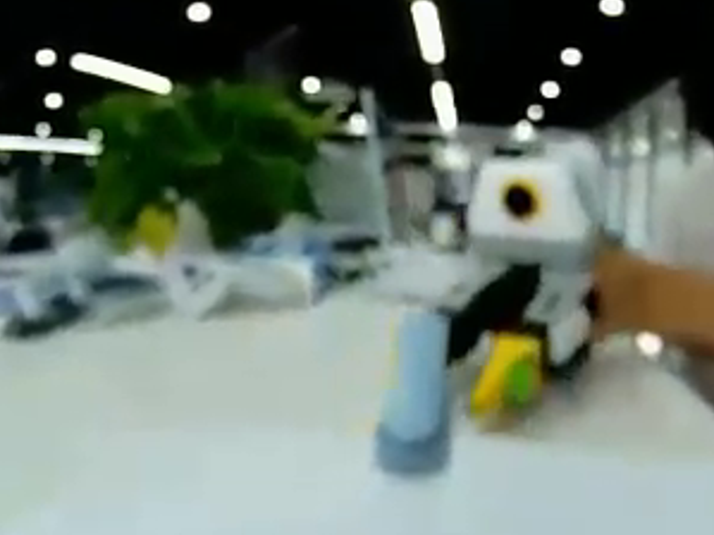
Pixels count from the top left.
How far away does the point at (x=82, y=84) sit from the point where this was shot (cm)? Roughly 494.8 centimetres
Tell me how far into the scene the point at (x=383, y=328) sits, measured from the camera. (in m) Roughly 0.445 metres
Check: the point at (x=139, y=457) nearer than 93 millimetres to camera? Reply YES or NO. NO
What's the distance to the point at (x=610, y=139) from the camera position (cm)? Roughly 553.6 centimetres
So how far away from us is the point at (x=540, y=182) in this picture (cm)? Roughly 28.6 centimetres
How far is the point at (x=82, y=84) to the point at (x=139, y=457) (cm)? Roughly 605.5 centimetres
